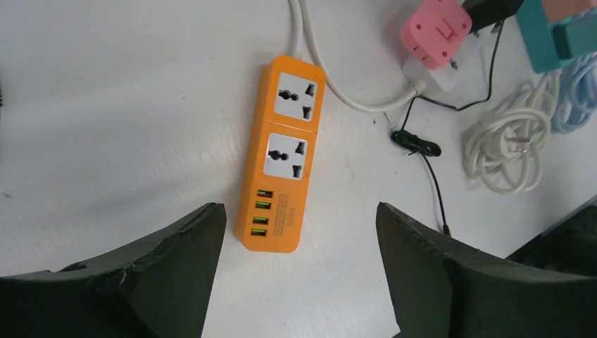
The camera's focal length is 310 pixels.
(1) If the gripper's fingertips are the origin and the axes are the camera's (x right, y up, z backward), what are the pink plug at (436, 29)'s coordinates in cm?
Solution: (12.8, 15.3, -13.8)
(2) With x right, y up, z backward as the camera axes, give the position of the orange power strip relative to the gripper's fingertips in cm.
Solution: (-1.8, 2.4, -9.7)
